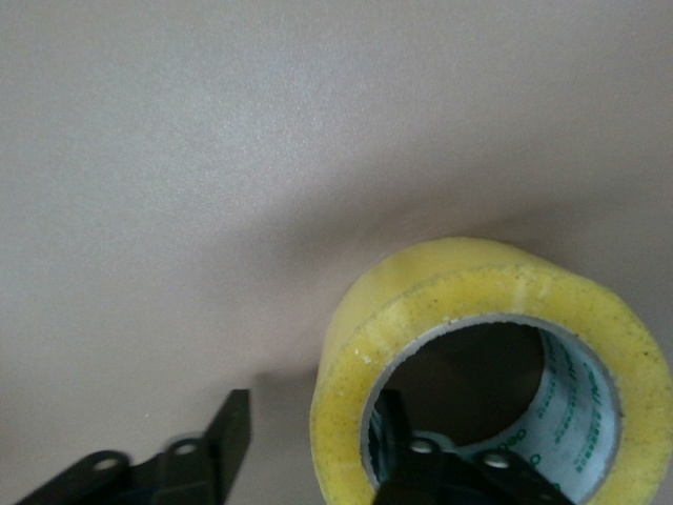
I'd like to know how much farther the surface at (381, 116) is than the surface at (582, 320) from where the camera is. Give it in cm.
3.5 cm.
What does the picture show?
A black gripper is at a roll of yellowish tape on a plain greyish surface, with one finger inside the roll's hole.
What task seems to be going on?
The gripper seems to be grasping or releasing a roll of tape by its side.
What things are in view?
Roll of tape, black gripper fingers, plain surface
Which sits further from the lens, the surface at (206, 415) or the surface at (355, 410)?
The surface at (206, 415).
